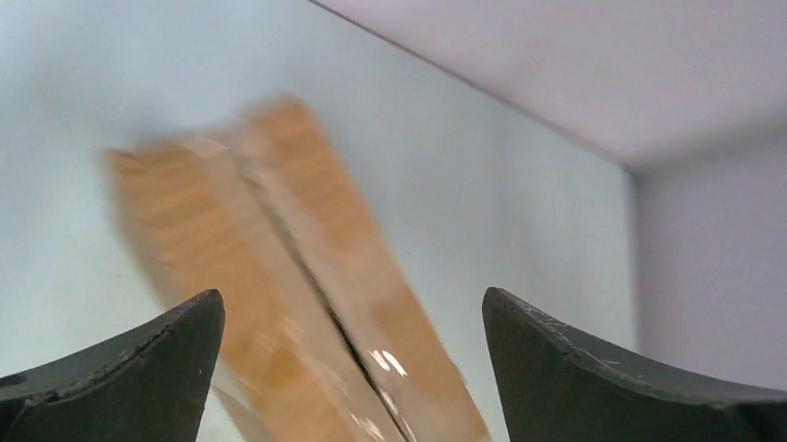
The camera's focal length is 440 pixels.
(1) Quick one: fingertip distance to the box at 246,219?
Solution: approx. 137 mm
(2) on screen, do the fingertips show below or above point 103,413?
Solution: above
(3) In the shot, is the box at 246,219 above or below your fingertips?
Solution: above
